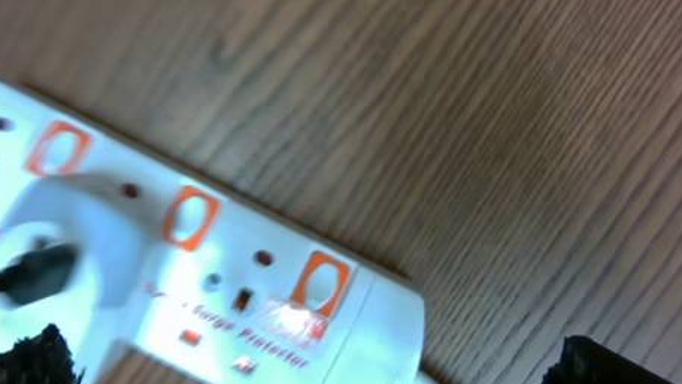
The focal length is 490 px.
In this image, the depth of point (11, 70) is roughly 19.5 centimeters.
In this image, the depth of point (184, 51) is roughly 19.4 centimeters.
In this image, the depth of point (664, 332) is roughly 20.4 centimeters.
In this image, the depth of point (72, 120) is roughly 17.8 centimeters.
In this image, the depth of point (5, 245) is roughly 14.1 centimeters.
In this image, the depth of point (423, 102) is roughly 19.6 centimeters.
